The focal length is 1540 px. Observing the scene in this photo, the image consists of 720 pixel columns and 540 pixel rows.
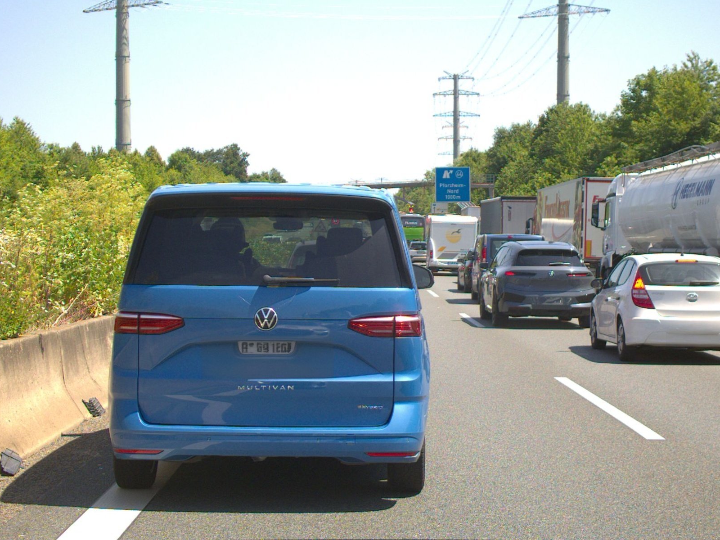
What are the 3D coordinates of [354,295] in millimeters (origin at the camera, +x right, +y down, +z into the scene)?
(-29, 139, 8552)

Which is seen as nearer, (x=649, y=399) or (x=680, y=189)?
(x=649, y=399)

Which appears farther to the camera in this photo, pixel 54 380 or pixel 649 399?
pixel 649 399

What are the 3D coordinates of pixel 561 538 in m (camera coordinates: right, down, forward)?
(1.07, 1.42, 8.21)

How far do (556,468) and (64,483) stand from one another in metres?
3.44

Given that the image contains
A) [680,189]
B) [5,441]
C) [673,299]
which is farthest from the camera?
[680,189]

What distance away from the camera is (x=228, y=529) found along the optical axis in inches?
321

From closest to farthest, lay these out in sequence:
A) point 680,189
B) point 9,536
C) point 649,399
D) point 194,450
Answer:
1. point 9,536
2. point 194,450
3. point 649,399
4. point 680,189

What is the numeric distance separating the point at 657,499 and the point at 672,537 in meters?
1.28

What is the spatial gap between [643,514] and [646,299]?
11980 mm

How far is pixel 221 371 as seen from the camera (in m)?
8.60

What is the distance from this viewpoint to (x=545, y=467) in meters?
10.7

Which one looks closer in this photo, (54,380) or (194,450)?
(194,450)

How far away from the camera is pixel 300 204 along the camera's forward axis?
28.4 feet

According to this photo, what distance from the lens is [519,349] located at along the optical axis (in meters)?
23.2

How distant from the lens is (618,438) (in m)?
12.5

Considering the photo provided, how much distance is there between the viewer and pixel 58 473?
396 inches

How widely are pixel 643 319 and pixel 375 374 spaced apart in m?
12.5

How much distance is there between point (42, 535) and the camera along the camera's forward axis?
316 inches

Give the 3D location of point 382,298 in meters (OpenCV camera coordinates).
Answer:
(0.13, 0.16, 8.60)

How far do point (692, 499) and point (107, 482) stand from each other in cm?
358

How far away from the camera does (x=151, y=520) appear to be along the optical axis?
8.45 meters

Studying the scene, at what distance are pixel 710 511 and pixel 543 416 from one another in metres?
5.06
